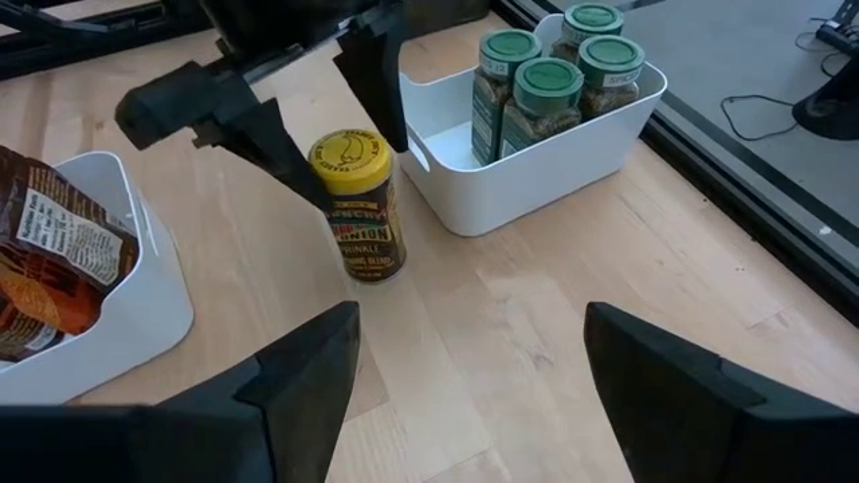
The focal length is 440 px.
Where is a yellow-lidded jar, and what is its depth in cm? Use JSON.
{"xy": [350, 154], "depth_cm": 25.2}
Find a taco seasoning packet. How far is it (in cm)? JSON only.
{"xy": [70, 248], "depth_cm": 25.1}
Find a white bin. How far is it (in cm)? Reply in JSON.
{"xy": [478, 196], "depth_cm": 30.2}
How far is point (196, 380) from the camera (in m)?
0.288
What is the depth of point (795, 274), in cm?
31.2
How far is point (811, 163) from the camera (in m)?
1.532
